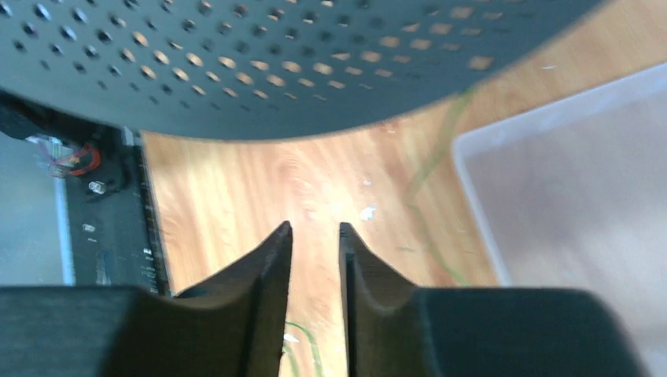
### Lateral offset direction of the perforated flange relative to the TCP: left or right?
Left

### camera to the perforated flange distance pls
0.068m

